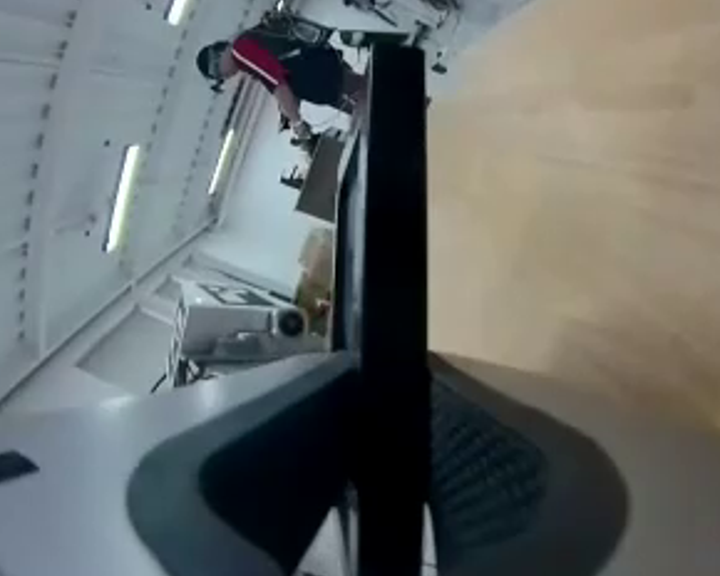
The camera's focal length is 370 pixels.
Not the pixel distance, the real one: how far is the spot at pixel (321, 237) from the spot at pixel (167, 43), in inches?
Somewhere around 114.8 inches.

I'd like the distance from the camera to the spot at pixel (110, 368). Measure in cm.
350.9 centimetres, roughly.

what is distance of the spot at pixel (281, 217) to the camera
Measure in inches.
The depth is 217.1 inches.

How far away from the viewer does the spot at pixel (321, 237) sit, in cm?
Estimated at 485.3 centimetres.

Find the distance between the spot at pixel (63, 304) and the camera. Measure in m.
I'd estimate 3.251 metres.

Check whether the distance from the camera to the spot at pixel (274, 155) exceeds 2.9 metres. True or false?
True

